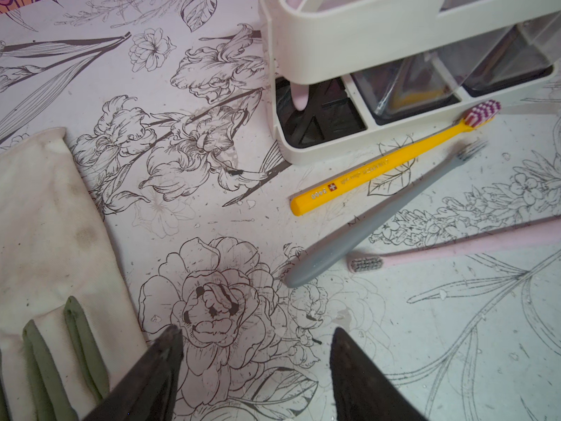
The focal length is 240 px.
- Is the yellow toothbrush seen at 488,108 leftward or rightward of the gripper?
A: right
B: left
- A
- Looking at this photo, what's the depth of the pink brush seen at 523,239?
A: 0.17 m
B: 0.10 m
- A
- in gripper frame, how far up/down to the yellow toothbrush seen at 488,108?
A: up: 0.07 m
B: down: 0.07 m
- A
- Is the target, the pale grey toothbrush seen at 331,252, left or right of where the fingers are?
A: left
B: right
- B
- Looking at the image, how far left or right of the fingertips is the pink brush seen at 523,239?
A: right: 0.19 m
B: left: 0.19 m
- A
